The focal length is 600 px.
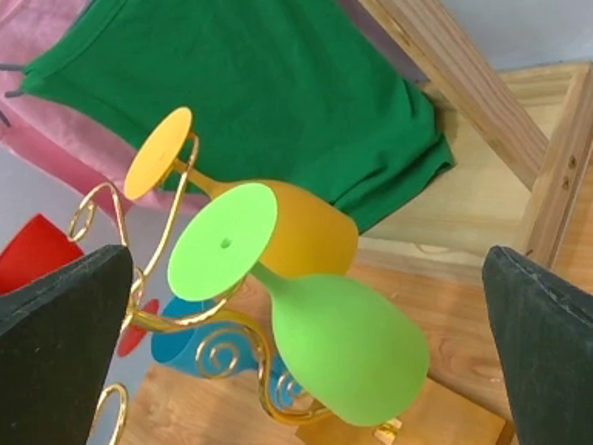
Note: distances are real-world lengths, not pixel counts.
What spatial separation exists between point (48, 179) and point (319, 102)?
448mm

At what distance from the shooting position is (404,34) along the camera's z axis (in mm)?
433

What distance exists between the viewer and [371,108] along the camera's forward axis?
74.1 centimetres

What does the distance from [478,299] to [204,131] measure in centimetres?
36.7

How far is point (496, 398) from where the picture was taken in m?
0.53

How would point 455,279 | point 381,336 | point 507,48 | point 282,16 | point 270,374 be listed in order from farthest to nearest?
point 507,48 > point 282,16 > point 455,279 > point 270,374 > point 381,336

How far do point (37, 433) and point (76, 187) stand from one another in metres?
0.72

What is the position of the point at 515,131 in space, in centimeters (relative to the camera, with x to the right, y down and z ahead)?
(19.6, -8.1, 52.2)

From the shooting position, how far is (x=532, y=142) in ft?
1.77

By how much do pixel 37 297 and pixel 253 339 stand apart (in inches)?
14.23

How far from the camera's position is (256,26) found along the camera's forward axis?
0.67 meters

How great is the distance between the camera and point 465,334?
1.918ft

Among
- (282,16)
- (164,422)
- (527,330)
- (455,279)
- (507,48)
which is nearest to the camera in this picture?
(527,330)

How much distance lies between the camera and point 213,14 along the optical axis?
2.120ft

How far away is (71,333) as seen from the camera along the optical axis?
0.12 metres

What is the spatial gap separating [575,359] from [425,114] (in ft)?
2.14

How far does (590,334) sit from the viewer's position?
0.09m

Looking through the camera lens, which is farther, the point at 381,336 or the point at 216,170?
the point at 216,170

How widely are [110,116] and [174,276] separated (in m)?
0.40

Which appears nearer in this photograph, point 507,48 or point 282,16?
point 282,16

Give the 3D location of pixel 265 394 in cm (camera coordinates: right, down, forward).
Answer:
(-2.4, 13.6, 48.7)

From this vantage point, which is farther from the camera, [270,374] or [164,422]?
[164,422]

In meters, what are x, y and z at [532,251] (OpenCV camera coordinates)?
(0.212, 0.026, 0.529)
